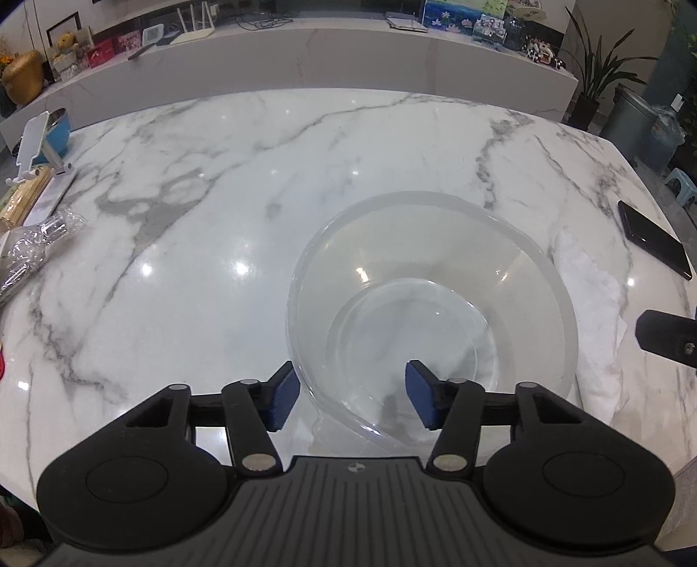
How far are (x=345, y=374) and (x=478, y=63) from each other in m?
1.46

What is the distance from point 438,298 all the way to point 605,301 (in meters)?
0.16

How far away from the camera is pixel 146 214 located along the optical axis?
281 mm

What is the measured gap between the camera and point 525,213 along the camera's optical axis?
1.022 ft

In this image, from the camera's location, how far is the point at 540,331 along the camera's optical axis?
0.19 m

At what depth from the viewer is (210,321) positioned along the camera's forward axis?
227 mm

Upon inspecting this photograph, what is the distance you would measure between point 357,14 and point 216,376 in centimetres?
168.1

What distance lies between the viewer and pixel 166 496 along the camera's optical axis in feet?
0.14

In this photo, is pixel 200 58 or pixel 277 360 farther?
pixel 200 58

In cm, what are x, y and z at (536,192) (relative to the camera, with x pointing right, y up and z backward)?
(21.8, 11.7, -33.5)

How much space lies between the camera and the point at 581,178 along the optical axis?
37.0cm

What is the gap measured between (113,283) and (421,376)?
27.4 cm

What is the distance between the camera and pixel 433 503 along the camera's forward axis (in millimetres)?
48

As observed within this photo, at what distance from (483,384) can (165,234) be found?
0.986 ft

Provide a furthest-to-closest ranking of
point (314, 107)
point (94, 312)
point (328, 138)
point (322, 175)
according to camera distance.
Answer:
point (314, 107) → point (328, 138) → point (322, 175) → point (94, 312)

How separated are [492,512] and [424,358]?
0.592ft

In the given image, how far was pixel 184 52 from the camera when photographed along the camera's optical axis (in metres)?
0.98

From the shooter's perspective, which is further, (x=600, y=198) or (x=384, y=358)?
(x=600, y=198)

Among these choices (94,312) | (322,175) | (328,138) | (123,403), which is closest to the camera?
(123,403)

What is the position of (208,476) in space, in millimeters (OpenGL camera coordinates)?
(-29, -37, -52)

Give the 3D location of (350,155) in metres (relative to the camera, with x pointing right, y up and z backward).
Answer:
(-0.004, 0.149, -0.338)

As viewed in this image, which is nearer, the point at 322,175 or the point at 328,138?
the point at 322,175

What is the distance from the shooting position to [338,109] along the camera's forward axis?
0.40 meters
